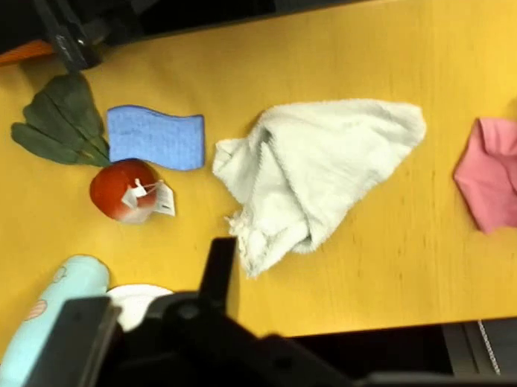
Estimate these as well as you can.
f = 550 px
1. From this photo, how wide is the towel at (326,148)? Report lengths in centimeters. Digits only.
13.8
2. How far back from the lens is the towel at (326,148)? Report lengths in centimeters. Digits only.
59.9
